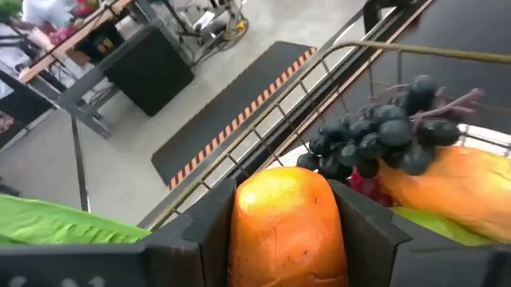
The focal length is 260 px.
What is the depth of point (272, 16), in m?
2.611
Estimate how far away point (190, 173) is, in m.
1.701
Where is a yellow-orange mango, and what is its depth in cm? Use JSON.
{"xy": [455, 183], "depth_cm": 16.2}
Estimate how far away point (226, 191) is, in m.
0.091
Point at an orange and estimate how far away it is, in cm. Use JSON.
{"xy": [285, 227], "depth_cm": 7.7}
